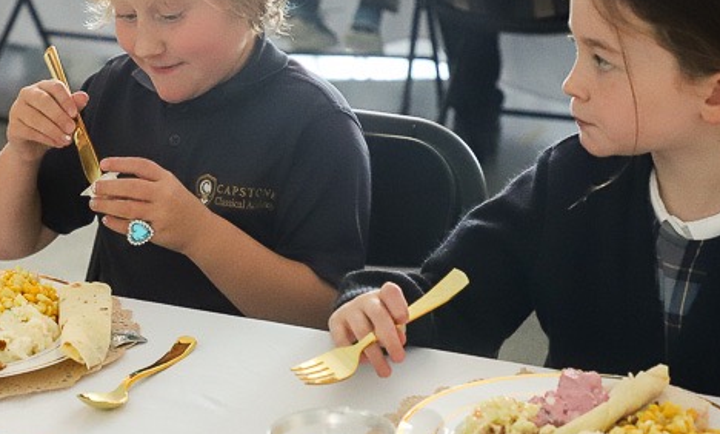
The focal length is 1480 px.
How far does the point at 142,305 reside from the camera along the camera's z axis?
1.34m

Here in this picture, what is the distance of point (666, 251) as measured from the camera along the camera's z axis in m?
1.46

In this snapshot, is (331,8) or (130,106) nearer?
(130,106)

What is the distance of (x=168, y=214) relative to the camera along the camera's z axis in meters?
1.46

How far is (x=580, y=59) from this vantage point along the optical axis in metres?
1.41

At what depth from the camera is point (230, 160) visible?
167 centimetres

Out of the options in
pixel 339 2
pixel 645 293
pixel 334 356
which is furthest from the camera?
pixel 339 2

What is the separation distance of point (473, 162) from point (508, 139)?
215 cm

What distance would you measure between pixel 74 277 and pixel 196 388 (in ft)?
5.91

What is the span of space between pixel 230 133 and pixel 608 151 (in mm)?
471

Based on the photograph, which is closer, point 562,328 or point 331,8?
point 562,328

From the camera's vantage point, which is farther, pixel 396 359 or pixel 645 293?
pixel 645 293

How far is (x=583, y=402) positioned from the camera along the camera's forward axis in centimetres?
109

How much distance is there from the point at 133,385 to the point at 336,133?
0.53 metres

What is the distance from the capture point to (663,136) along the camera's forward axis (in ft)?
4.54

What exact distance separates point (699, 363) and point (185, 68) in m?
0.62

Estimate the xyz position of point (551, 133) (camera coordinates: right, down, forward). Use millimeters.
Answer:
(483, -214, 3829)

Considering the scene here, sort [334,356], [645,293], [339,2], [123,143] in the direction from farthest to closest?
[339,2] → [123,143] → [645,293] → [334,356]

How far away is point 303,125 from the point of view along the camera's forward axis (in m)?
1.65

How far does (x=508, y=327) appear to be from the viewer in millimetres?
1553

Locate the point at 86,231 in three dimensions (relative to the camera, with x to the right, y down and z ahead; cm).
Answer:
(-61, 3, 328)

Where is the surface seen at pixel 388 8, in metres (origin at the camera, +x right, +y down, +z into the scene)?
(0.07, -0.54, 3.87)

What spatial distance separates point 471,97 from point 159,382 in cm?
248
